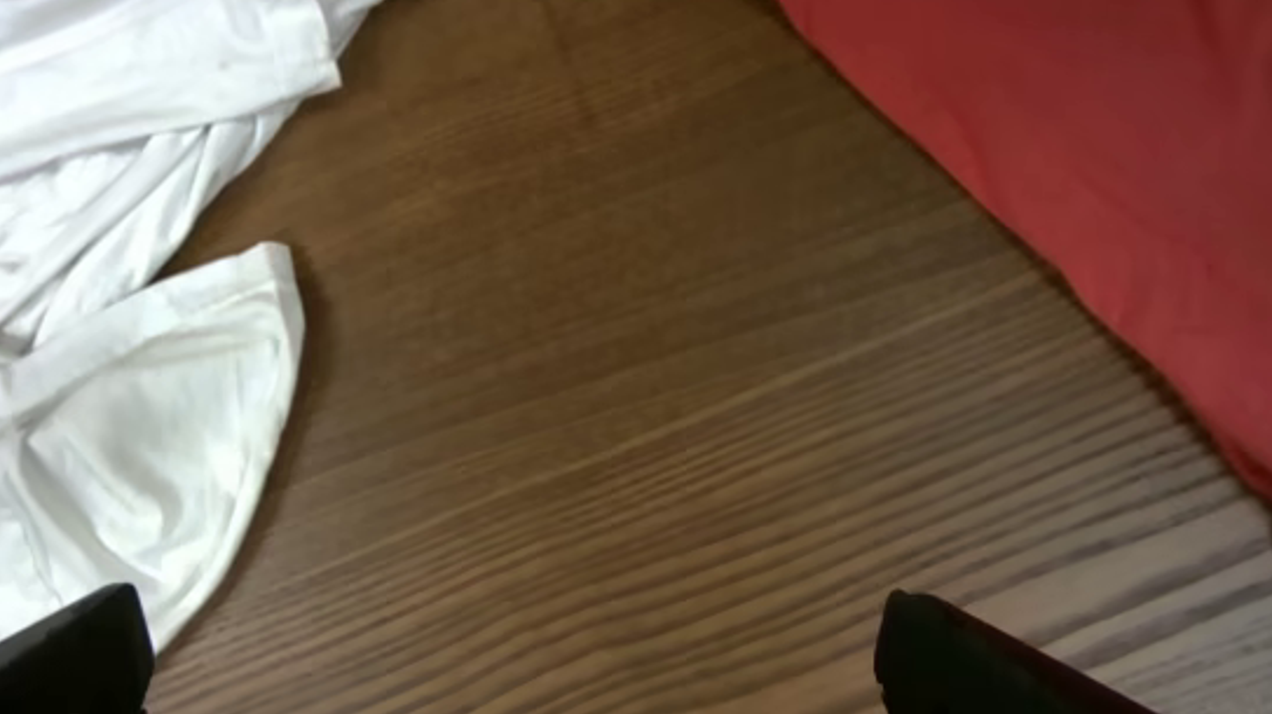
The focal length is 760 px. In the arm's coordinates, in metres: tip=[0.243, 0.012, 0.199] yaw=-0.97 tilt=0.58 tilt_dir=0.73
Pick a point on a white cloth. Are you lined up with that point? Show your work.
White cloth: at (38, 406)
Going straight down, the gripper lands at: (576, 512)
Offset right in the image ≈ -0.237 m
Offset up in the image ≈ 0.042 m
Image right, in the arm's axes = (cos(yaw), sin(yaw)) = (cos(-0.97), sin(-0.97)) = (0.565, -0.825)
Image up, in the arm's axes = (-sin(yaw), cos(yaw)) = (0.825, 0.565)
Move = offset right × image right + offset up × image up = -0.237 × (0.565, -0.825) + 0.042 × (0.825, 0.565) = (-0.099, 0.219) m
Target = tip + move = (0.243, 0.012) + (-0.099, 0.219) = (0.144, 0.231) m
Length of the move = √((-0.099)² + 0.219²) = 0.240 m
Lined up (within 0.02 m)? 0.240 ≥ 0.02, so no
